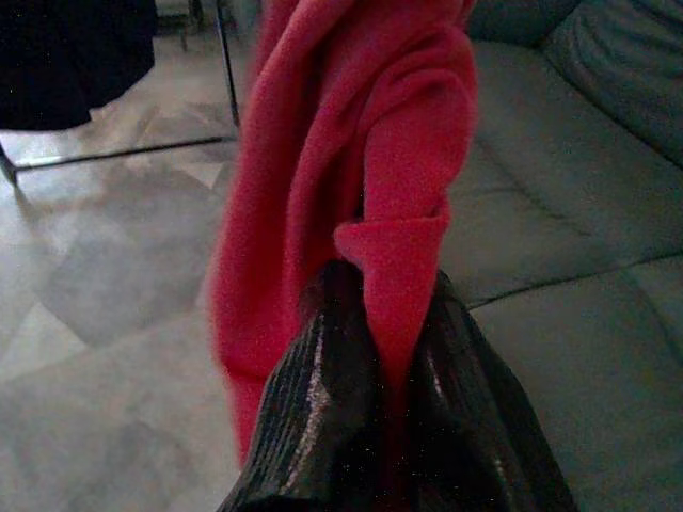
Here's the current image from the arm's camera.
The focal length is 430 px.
<question>Can you tell how far the red garment at (342, 160) is from the camera in inches? No need to be exact. Tell me briefly.</question>
<answer>Maybe 3 inches.</answer>
<question>What depth does the camera see point (584, 230) at in inches? No need to be exact. Tell me briefly.</question>
<answer>16 inches or so.</answer>
<question>Where along the depth axis is point (561, 350), counting from the camera in inches? No need to be exact. Tell me briefly.</question>
<answer>About 12 inches.</answer>
<question>In this image, is point (361, 159) over 2 inches away from the camera?</question>
<answer>yep</answer>
<question>What's nearer the camera in this picture, point (662, 431) or point (582, 329)? Tell me briefly.</question>
<answer>That would be point (662, 431).</answer>
<question>what is distance between point (582, 329) and the red garment at (342, 160)
(Unit: inches) No need to be exact. Tell me briefly.</question>
<answer>I'd say 13 inches.</answer>
